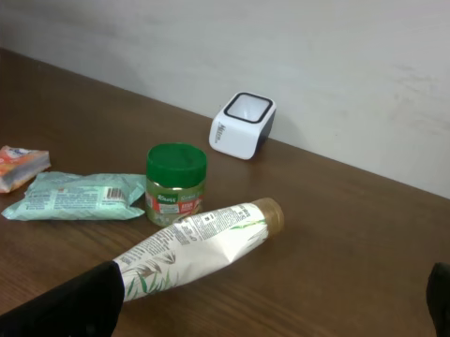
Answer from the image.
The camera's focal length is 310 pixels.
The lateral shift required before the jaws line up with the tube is 6.3 cm left.
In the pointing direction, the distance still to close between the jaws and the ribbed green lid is 23.4 cm.
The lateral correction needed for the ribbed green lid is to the left.
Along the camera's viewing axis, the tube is 30.3 cm out.
